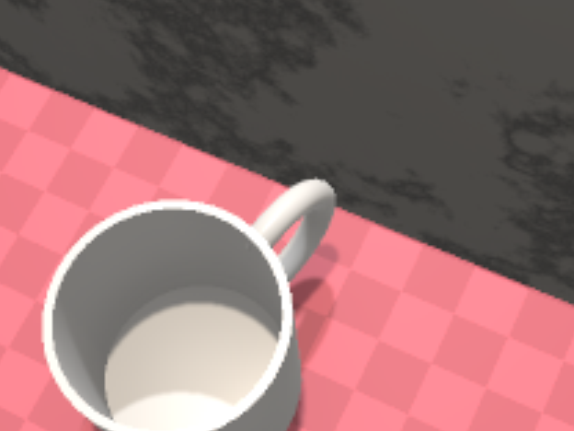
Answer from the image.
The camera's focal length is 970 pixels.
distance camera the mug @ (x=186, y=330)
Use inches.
I'd estimate 14.3 in.
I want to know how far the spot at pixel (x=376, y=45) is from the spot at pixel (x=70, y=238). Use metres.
My estimate is 0.225 m.
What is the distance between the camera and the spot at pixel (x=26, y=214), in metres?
Depth: 0.390 m.
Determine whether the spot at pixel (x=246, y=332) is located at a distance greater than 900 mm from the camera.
No
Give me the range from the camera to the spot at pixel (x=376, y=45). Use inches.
I'd estimate 21.0 in.
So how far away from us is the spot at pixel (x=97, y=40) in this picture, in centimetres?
About 68.6 cm from the camera.
